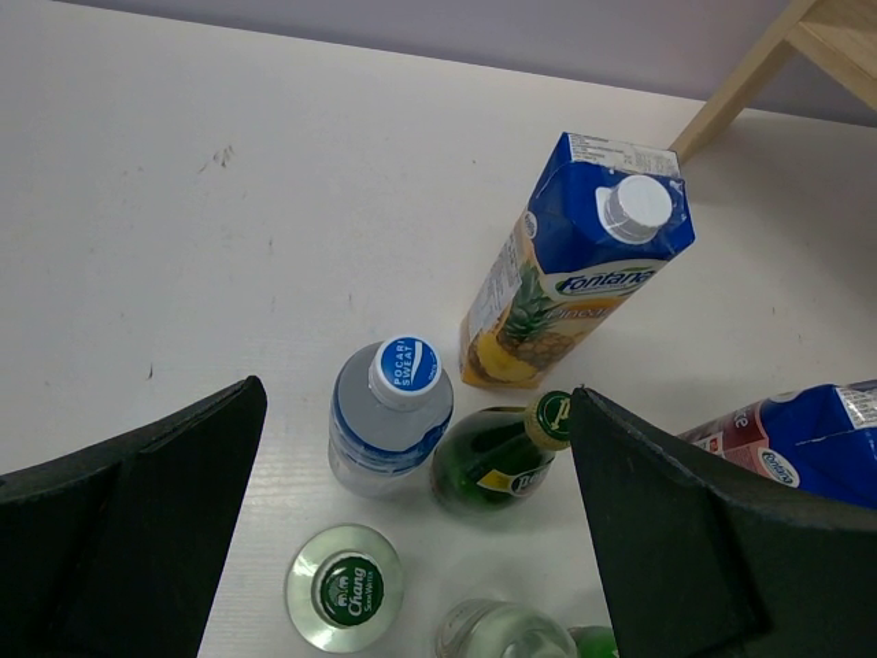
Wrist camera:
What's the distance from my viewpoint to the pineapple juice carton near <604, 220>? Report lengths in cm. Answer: Around 26.1 centimeters.
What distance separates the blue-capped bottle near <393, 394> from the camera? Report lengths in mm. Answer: Around 226 millimeters.
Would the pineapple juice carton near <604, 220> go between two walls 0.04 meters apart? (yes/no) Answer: No.
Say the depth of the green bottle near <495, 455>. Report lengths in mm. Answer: Around 307 millimeters.
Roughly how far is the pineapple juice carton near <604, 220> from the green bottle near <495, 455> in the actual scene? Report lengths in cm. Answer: Around 14.2 centimeters.
